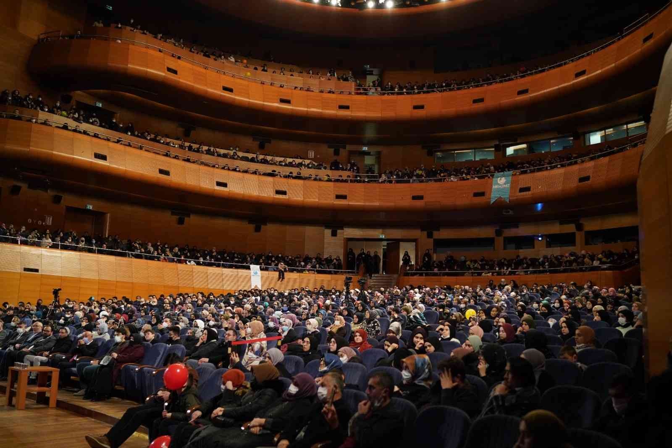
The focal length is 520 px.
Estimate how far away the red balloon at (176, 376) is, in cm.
468.4
